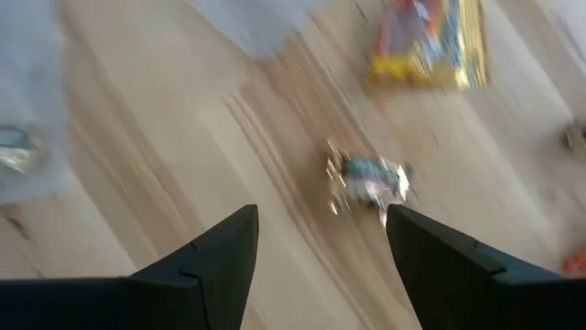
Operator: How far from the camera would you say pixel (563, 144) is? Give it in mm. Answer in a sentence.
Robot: The camera sees pixel (563, 144) at a depth of 165 millimetres.
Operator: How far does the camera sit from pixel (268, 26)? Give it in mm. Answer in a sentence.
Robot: Pixel (268, 26) has a depth from the camera of 175 millimetres.
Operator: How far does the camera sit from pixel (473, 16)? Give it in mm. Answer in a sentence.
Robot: The estimated depth of pixel (473, 16) from the camera is 166 millimetres.
